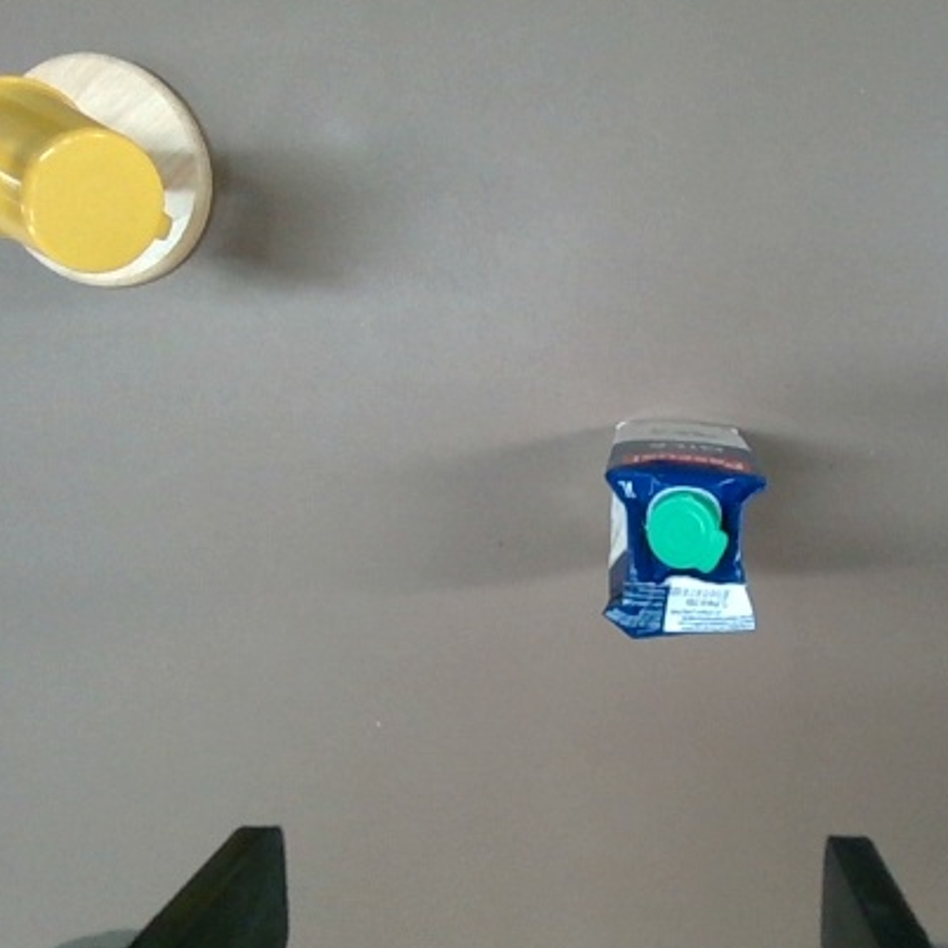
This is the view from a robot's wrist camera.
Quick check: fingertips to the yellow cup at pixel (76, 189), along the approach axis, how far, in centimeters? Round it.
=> Approx. 26 centimeters.
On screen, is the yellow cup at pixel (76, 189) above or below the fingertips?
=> Above.
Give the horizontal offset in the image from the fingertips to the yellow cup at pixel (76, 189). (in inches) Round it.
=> Left by 9 inches.
